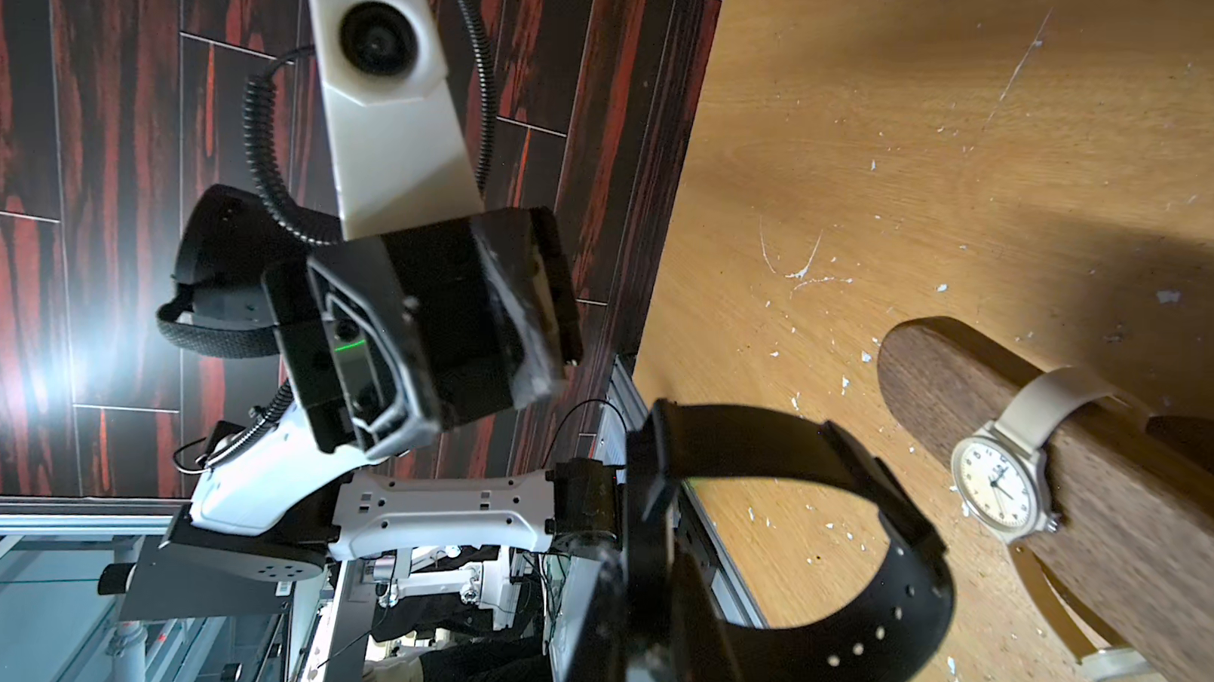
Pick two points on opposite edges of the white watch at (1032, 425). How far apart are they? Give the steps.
True span: about 5.6 cm
Endpoints: (988, 528), (1057, 369)
Span in the image = sqrt((1057 - 988)^2 + (528 - 369)^2) = 173 px
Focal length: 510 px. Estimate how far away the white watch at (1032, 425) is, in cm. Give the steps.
Depth = focal length * true span / span in the image = 510 * 5.6 / 173 = 16.5 cm
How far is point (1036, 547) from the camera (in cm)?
16.8
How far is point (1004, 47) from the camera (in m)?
0.285
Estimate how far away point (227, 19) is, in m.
0.582
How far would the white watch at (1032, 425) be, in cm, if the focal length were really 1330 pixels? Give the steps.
Depth = focal length * true span / span in the image = 1330 * 5.6 / 173 = 43.1 cm
